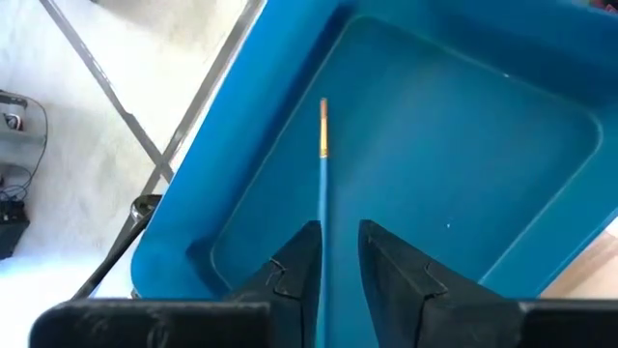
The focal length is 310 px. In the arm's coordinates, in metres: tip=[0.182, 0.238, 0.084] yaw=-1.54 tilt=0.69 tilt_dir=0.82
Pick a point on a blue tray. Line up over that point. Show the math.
Blue tray: at (463, 145)
Where the gripper would land: (409, 223)
Offset right in the image: about 0.033 m
Offset up in the image: about 0.045 m
Image right, in the arm's axes = (cos(yaw), sin(yaw)) = (cos(-1.54), sin(-1.54)) = (0.031, -1.000)
Image up, in the arm's axes = (-sin(yaw), cos(yaw)) = (1.000, 0.031)
Move = offset right * image right + offset up * image up = 0.033 * (0.031, -1.000) + 0.045 * (1.000, 0.031) = (0.046, -0.032) m
Target = tip + move = (0.182, 0.238) + (0.046, -0.032) = (0.228, 0.206) m
Length of the move = sqrt(0.046^2 + (-0.032)^2) = 0.056 m
Lined up to begin with (within 0.02 m)? 0.056 >= 0.02, so no
